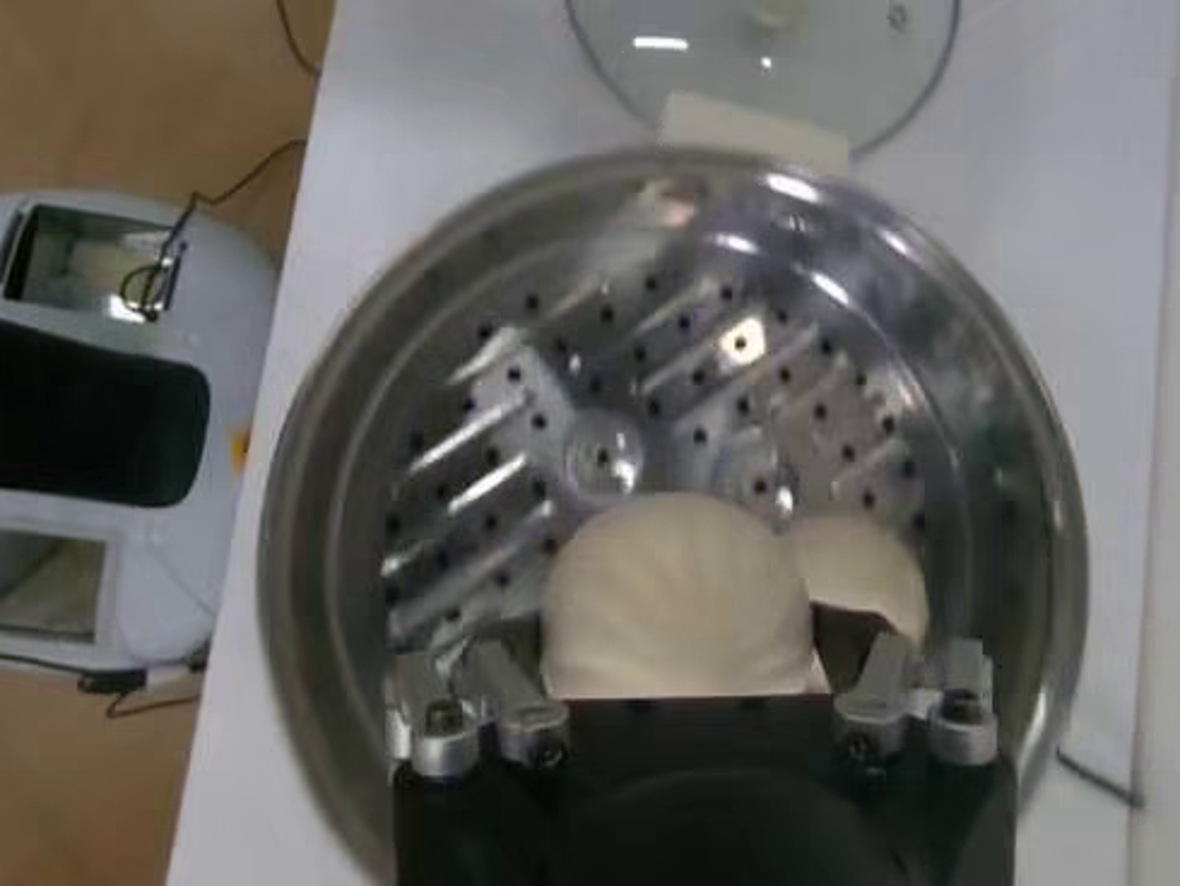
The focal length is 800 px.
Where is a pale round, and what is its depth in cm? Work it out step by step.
Position in the image: (860, 571)
Opposite edges: (789, 537), (926, 596)
Size in the image = sqrt((926 - 789)^2 + (596 - 537)^2) = 149 px
Real size ≈ 6.0 cm
Depth = focal length * real size / size in the image = 800 * 6.0 / 149 = 32.2 cm
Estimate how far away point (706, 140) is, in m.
0.31
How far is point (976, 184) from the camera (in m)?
0.55
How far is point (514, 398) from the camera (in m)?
0.35
